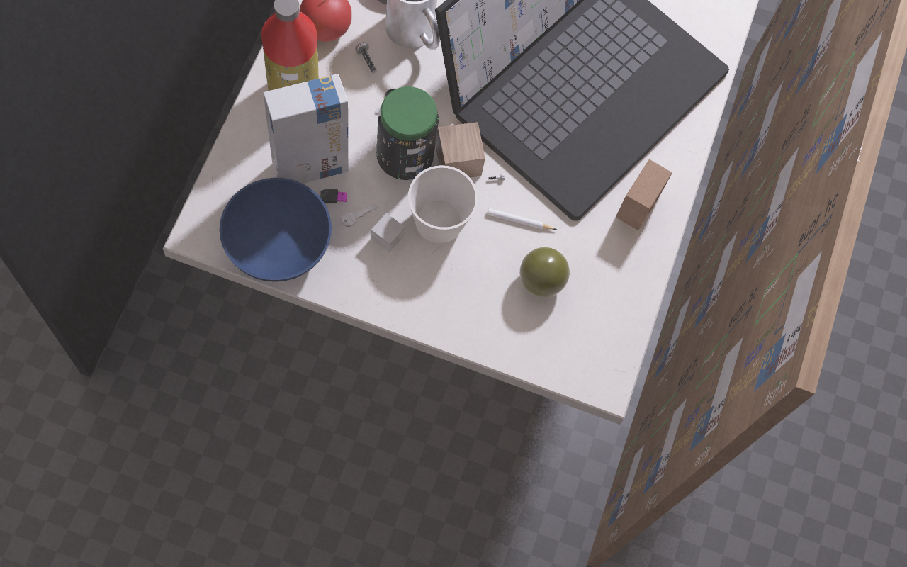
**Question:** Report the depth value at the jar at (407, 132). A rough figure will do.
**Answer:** About 1.6m

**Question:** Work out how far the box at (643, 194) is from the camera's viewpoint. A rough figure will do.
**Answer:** About 1.6m

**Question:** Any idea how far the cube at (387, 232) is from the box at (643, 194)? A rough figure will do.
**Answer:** About 0.3m

